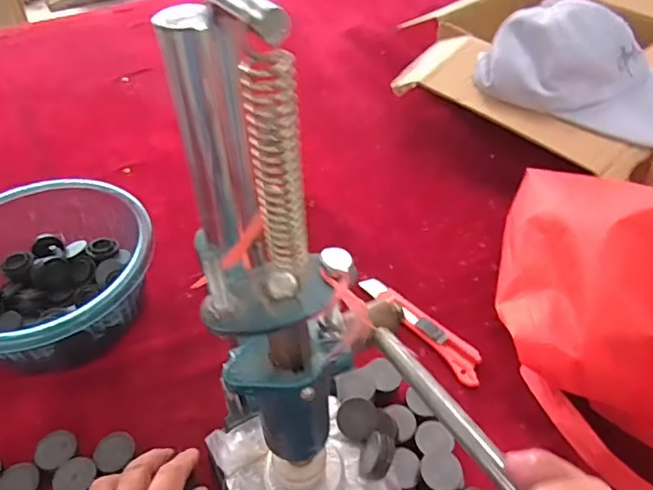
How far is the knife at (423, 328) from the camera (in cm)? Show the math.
Opposite edges: (367, 279), (478, 384)
True span across the line of sight: about 15.6 cm
Span in pixels = sqrt((478 - 367)^2 + (384 - 279)^2) = 153 px
Focal length: about 540 px
Depth = focal length * true span / span in pixels = 540 * 15.6 / 153 = 55.1 cm
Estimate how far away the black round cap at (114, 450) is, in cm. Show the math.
Opposite edges: (93, 452), (135, 452)
True span across the line of sight: about 3.5 cm
Span in pixels = 135 - 93 = 42 px
Depth = focal length * true span / span in pixels = 540 * 3.5 / 42 = 45.0 cm
